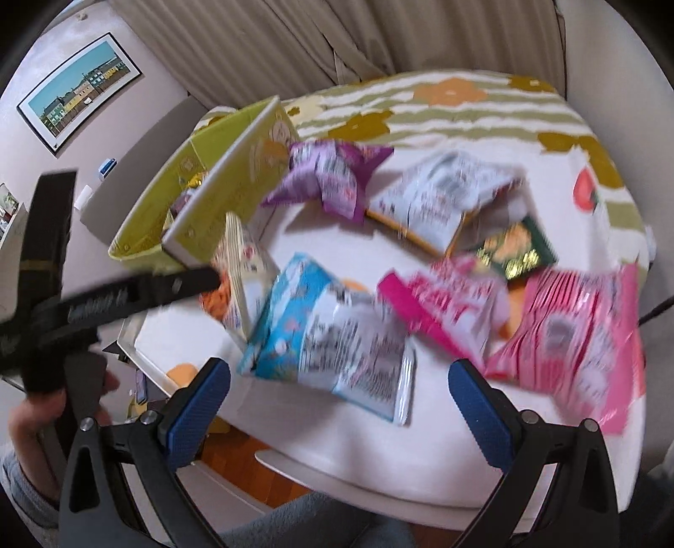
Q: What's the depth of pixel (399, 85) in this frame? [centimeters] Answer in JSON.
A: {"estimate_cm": 80.4}
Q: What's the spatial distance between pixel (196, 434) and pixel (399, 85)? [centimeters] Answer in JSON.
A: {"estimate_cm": 119.1}
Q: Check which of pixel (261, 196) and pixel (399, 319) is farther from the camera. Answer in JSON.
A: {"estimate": "pixel (261, 196)"}
